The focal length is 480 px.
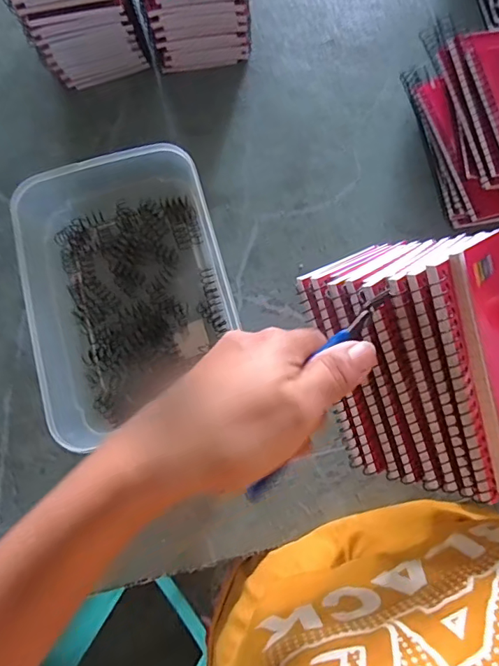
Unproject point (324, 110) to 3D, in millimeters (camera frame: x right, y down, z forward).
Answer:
(79, -234, 482)

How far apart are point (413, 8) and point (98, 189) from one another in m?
0.406

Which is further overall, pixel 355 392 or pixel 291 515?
pixel 291 515

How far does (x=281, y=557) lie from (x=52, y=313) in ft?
0.907

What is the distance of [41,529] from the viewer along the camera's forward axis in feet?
0.601

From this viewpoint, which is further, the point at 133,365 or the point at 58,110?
the point at 58,110

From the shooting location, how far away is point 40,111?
0.506m

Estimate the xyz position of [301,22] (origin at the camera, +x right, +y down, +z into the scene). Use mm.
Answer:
(58, -346, 505)

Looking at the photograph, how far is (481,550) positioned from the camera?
0.878 ft

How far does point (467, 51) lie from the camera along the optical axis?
0.370 metres

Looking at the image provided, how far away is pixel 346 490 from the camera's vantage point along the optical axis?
41.9 centimetres

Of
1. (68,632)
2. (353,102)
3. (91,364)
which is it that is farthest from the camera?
(68,632)

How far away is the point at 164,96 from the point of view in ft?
1.638

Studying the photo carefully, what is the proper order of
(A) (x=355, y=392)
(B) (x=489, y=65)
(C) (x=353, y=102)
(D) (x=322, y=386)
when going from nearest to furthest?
(D) (x=322, y=386), (A) (x=355, y=392), (B) (x=489, y=65), (C) (x=353, y=102)

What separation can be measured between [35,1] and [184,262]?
259mm

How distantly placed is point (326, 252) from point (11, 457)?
339 mm

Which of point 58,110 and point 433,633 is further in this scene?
point 58,110

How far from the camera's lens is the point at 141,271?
454mm

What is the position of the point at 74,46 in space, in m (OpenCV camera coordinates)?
(-0.171, -0.281, 0.460)

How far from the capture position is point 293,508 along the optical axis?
421 mm

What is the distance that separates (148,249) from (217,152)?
0.125m

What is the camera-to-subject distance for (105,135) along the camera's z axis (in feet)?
1.601

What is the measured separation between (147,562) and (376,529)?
185 mm
